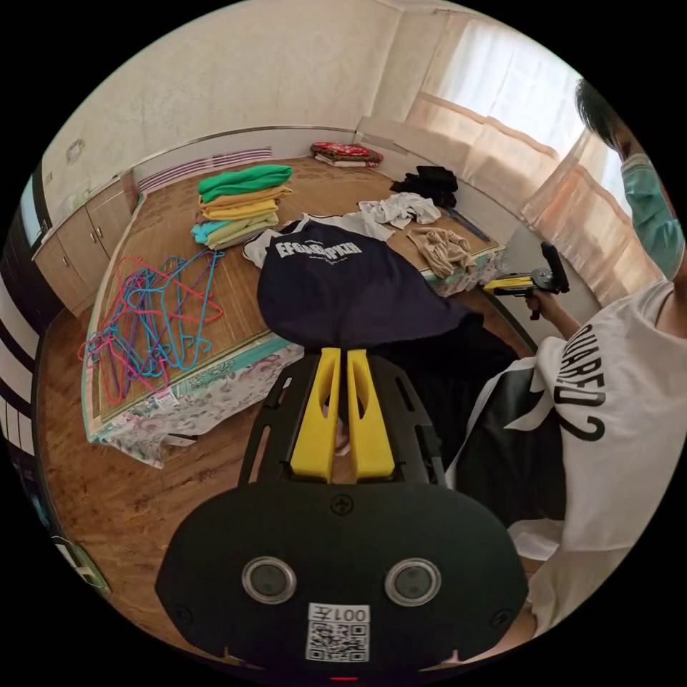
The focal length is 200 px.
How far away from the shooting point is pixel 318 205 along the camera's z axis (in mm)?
832

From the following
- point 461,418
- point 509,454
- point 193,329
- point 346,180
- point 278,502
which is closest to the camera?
point 278,502

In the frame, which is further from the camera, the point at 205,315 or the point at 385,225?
the point at 385,225

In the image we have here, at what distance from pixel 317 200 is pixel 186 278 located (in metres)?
0.745

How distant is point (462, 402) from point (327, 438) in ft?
1.056

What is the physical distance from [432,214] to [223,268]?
1.062 meters

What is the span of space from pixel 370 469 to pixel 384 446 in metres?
0.011

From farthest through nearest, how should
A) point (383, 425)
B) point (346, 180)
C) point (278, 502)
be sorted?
point (346, 180), point (383, 425), point (278, 502)

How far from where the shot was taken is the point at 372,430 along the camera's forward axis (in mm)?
73

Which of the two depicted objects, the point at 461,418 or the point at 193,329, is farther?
the point at 193,329

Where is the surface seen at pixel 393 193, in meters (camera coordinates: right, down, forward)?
(0.326, -1.072, 1.139)

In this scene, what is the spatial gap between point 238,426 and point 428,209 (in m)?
1.465

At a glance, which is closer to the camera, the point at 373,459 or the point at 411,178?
the point at 373,459

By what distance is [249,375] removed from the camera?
1.502 feet

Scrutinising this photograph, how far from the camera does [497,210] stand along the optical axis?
1.000 m

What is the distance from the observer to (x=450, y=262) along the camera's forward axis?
76.9 centimetres

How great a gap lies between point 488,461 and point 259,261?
0.683 meters

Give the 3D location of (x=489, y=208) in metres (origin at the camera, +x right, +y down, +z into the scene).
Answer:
(1.045, -1.017, 1.035)

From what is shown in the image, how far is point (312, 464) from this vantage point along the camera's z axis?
6.2 centimetres

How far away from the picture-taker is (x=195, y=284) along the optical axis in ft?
1.531

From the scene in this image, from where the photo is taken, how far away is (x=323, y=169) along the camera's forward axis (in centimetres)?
125.4

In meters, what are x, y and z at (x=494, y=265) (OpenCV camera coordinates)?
(1.071, -0.601, 1.161)

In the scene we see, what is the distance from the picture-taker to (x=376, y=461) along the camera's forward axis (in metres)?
0.063
